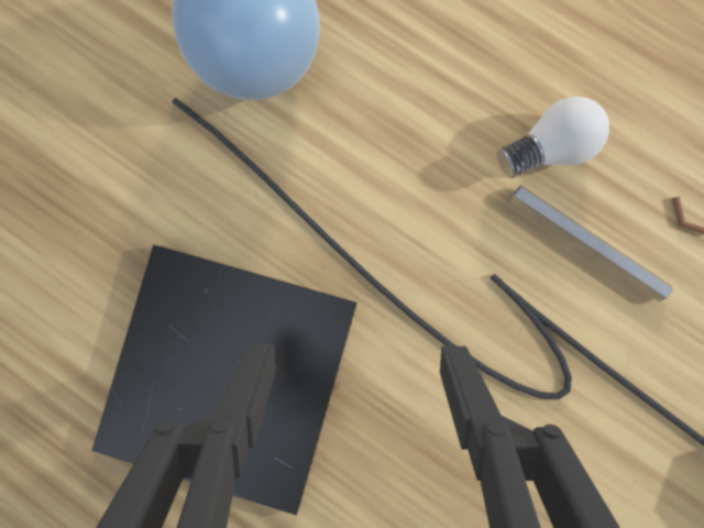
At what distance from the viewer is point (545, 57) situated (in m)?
0.223

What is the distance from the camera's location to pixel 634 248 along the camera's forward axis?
21.7cm

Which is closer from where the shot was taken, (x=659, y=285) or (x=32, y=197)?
(x=659, y=285)

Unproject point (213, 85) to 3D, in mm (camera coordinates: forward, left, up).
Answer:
(197, 54, 69)

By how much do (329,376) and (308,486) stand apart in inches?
1.98

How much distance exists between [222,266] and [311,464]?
0.307ft

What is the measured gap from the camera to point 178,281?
0.218m

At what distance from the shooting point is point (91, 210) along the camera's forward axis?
23.0 cm

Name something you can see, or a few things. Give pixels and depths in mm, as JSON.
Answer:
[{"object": "ball", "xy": [248, 43], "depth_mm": 179}, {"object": "tile", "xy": [202, 353], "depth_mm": 216}, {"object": "bulb", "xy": [558, 138], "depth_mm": 198}]

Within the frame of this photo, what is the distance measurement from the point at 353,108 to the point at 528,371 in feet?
0.452

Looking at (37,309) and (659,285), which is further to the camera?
(37,309)

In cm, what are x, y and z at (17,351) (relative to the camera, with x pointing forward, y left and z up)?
(22.9, 15.1, -3.9)

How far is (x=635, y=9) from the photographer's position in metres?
0.222

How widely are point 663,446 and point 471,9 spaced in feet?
0.673

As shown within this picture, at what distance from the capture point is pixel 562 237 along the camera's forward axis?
0.706 feet

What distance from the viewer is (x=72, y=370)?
8.94 inches

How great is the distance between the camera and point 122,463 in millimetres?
224
